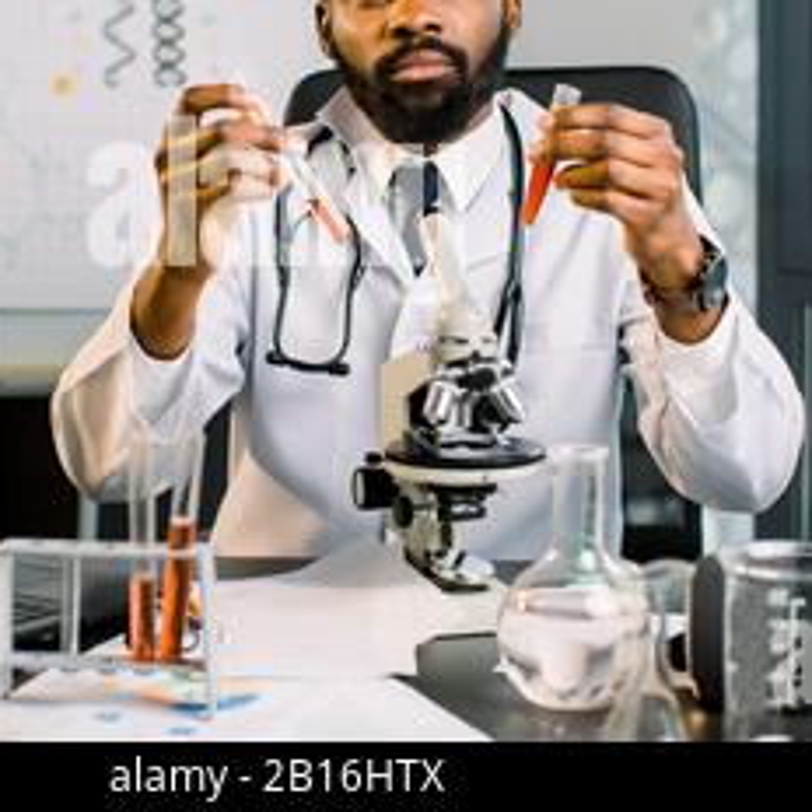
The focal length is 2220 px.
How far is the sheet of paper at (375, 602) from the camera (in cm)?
141.9
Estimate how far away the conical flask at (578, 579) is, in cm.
120.0
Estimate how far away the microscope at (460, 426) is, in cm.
135.8
